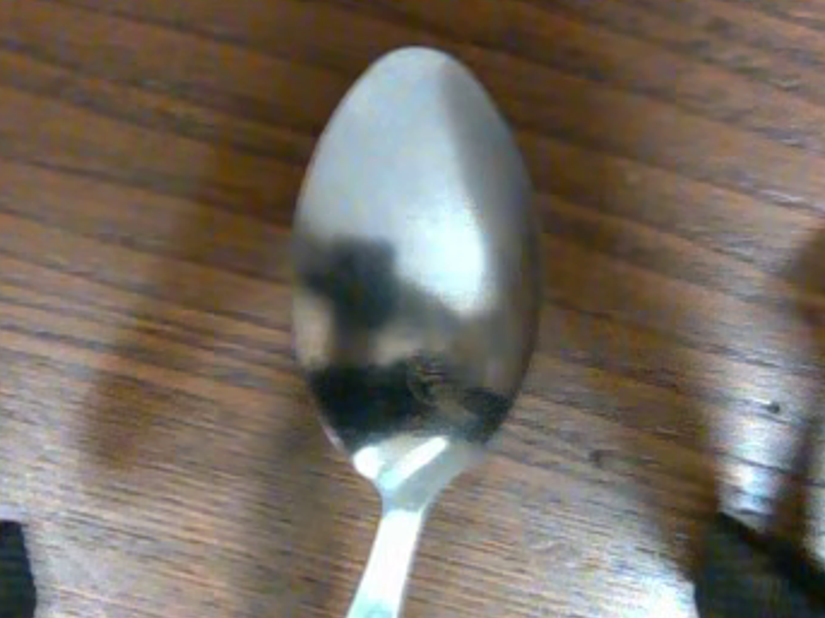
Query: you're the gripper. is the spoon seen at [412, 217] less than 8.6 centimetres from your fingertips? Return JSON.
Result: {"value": true}
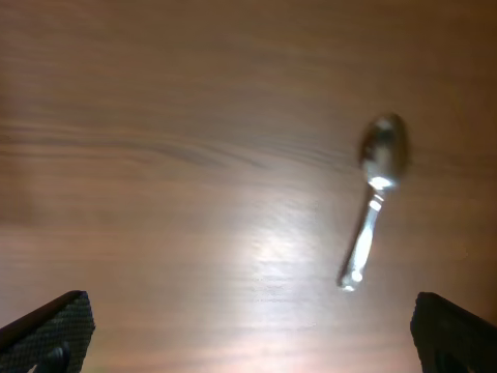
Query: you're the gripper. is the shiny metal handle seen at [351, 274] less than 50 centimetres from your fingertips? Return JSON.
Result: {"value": true}
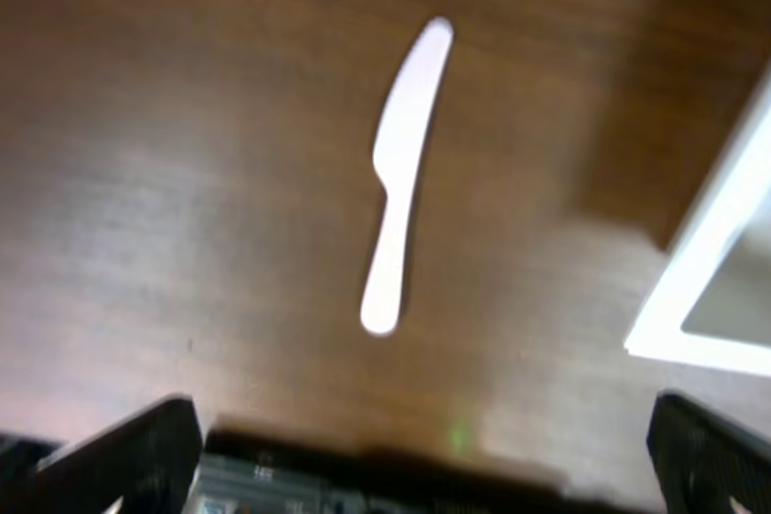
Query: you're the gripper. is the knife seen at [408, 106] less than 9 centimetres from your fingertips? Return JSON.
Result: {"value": false}
